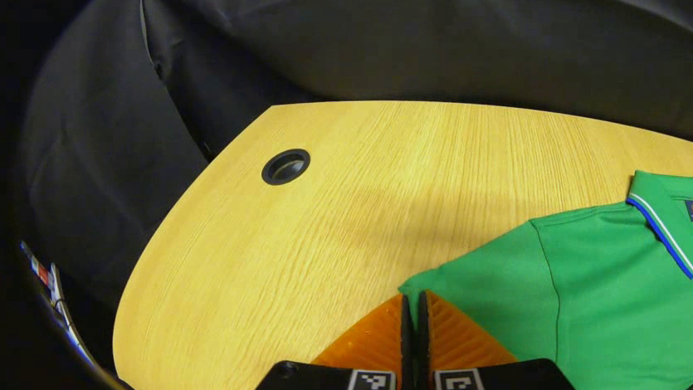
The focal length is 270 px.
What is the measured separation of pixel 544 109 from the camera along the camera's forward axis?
221 mm

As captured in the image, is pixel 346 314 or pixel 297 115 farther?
pixel 297 115

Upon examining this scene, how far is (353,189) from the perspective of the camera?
0.709 feet

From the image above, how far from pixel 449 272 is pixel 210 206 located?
9.65 inches

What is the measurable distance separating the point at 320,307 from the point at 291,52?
0.321 m

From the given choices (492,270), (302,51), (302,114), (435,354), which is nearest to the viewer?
(435,354)

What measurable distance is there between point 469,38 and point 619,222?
23.5cm

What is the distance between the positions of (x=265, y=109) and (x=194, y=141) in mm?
217

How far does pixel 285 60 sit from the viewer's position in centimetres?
30.8

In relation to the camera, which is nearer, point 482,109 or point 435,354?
point 435,354

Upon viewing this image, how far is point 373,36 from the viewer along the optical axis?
0.791 ft

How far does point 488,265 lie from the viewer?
5.55 inches

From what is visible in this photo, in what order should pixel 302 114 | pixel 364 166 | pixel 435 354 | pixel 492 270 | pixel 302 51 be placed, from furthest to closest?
pixel 302 114 > pixel 302 51 > pixel 364 166 > pixel 492 270 > pixel 435 354

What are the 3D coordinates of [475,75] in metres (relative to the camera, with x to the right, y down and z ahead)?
(0.128, -0.146, 0.228)

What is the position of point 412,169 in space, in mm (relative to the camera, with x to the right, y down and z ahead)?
(54, -24, 210)

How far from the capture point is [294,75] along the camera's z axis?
32.6 cm

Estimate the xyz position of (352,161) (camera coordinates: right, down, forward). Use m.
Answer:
(0.005, -0.034, 0.240)

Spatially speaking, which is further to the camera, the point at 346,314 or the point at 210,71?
the point at 210,71

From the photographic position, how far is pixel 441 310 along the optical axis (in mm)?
116

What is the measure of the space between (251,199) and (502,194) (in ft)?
0.721

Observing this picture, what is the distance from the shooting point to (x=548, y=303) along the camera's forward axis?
0.362 ft

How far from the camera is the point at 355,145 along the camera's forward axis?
0.255 m

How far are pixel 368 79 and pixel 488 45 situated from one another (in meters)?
0.146
